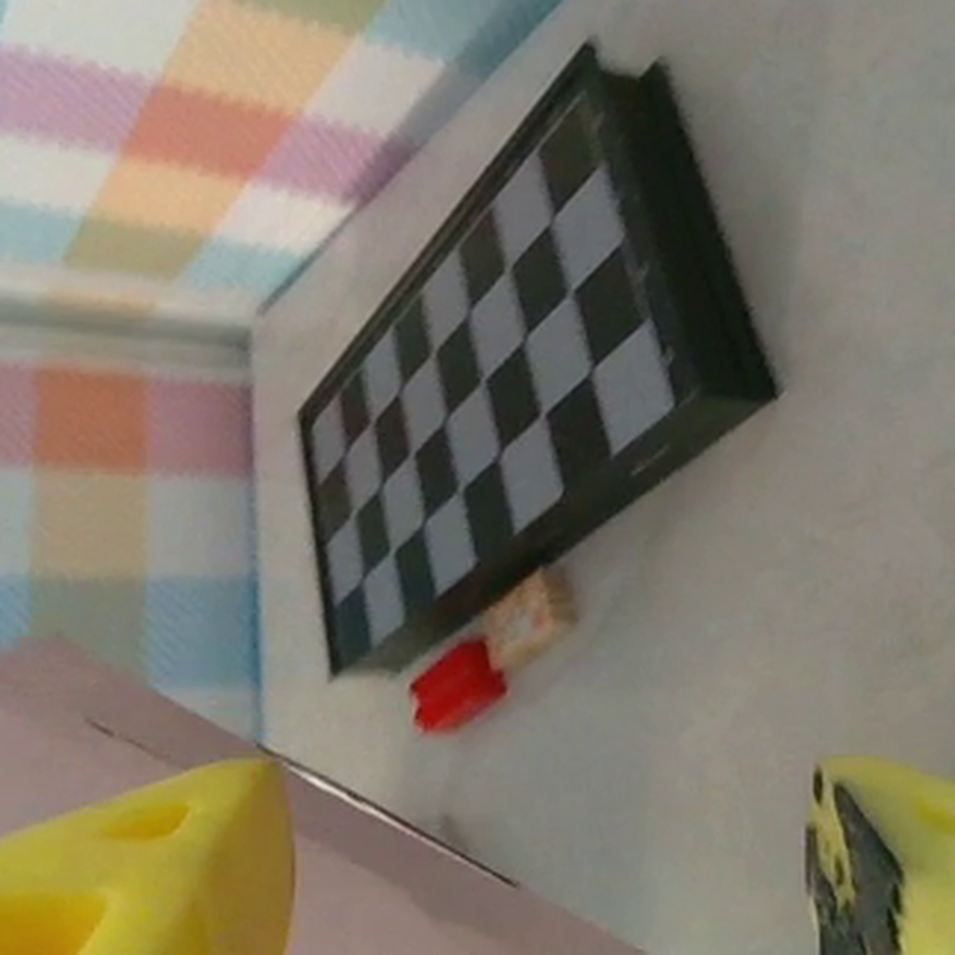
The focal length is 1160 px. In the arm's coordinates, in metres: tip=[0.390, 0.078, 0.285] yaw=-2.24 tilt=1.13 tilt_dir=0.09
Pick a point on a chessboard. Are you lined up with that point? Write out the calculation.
Chessboard: pixel (561, 349)
Spot straight below the gripper: right of the image
Offset right in the image: about -0.319 m
Offset up in the image: about 0.153 m
Image right, in the arm's axes = (cos(yaw), sin(yaw)) = (cos(-2.24), sin(-2.24)) = (-0.620, -0.784)
Image up, in the arm's axes = (-sin(yaw), cos(yaw)) = (0.784, -0.620)
Move = offset right * image right + offset up * image up = -0.319 * (-0.620, -0.784) + 0.153 * (0.784, -0.620) = (0.318, 0.155) m
New position = tip + move = (0.390, 0.078) + (0.318, 0.155) = (0.708, 0.233) m
Length of the move = sqrt(0.318^2 + 0.155^2) = 0.354 m
Lined up (within 0.02 m)? 0.354 >= 0.02, so no
